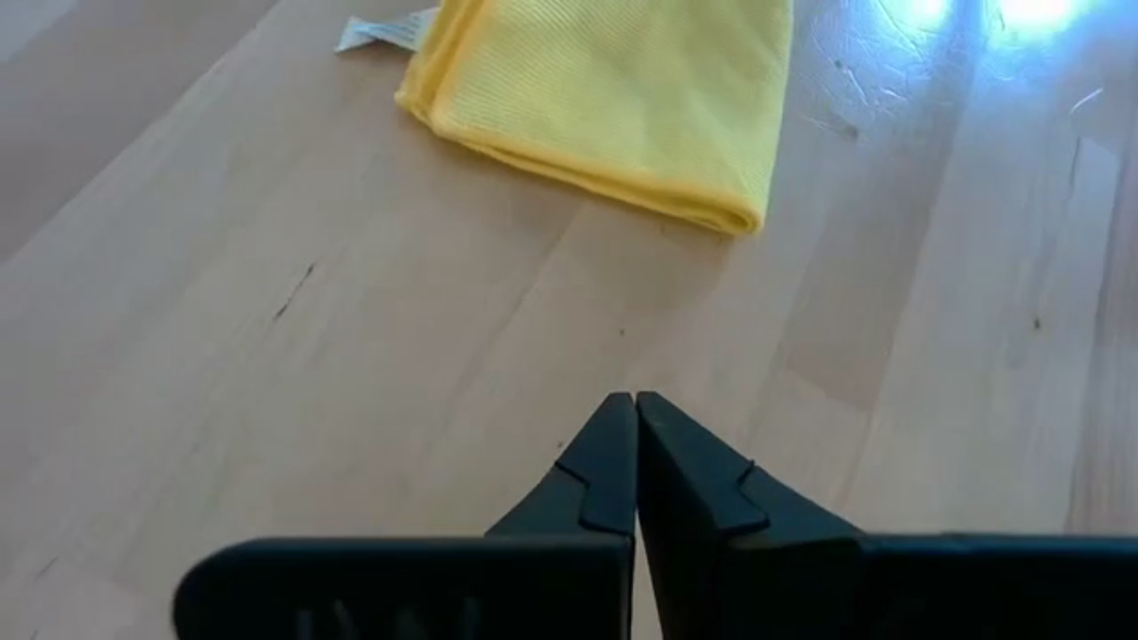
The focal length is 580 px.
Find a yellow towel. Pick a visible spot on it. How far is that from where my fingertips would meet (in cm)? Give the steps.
Where the fingertips would meet: pixel (627, 426), depth ≈ 11.0 cm
Yellow towel: pixel (614, 95), depth ≈ 23.7 cm
Ahead = object depth - fingertip depth = 23.7 - 11.0 = 12.7 cm
Right of the fingertips ≈ 0.6 cm
Down from the fingertips ≈ -11.5 cm
Total distance = √(ahead² + right² + down²) = √(12.7² + 0.6² + (-11.5)²) = 17.1 cm
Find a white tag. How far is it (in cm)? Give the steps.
Position in the image: (404, 32)
Opposite edges: (342, 38), (429, 28)
Apparent size = √((429 - 342)² + (38 - 28)²) = 88 px
True size ≈ 3.4 cm
Distance = focal length × true size / apparent size = 580 × 3.4 / 88 = 22.4 cm
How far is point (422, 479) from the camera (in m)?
0.182
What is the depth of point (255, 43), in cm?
21.4
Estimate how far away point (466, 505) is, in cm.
18.3
